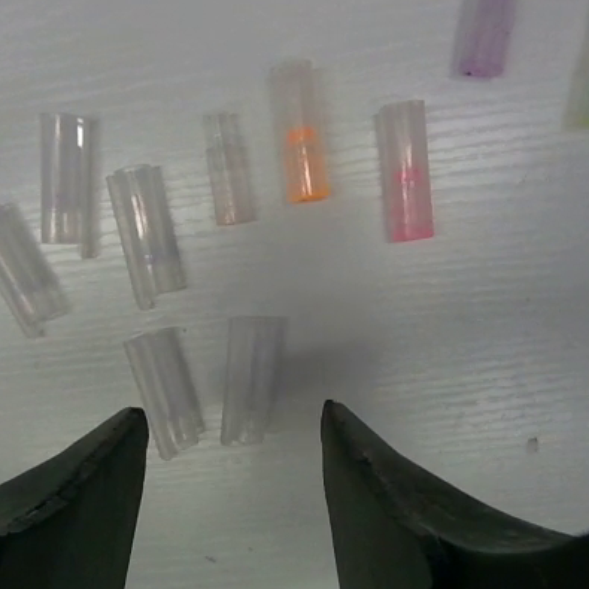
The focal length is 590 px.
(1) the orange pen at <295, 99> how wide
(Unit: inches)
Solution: That'd be about 0.5 inches.
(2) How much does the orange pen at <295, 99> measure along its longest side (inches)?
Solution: I'd guess 1.6 inches.
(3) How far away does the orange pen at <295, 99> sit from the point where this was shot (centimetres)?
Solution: Roughly 17.4 centimetres from the viewpoint.
